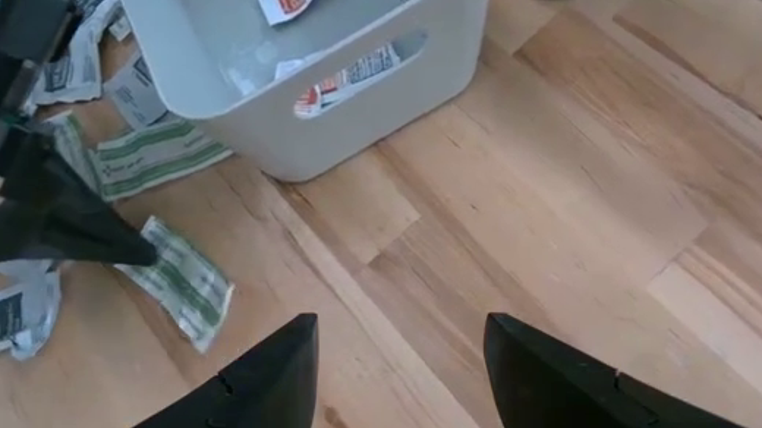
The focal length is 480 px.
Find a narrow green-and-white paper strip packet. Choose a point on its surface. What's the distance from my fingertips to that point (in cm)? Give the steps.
Where the fingertips would meet: at (409, 329), depth: about 10.9 cm
Narrow green-and-white paper strip packet: at (186, 283), depth: about 23.9 cm
Ahead = object depth - fingertip depth = 23.9 - 10.9 = 13.0 cm
Right of the fingertips: about -10.0 cm
Down from the fingertips: about -0.1 cm
Total distance = sqrt(ahead^2 + right^2 + down^2) = sqrt(13.0^2 + (-10.0)^2 + (-0.1)^2) = 16.4 cm
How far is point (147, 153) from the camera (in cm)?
26.3
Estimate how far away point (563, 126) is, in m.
0.219
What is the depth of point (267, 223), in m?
0.240
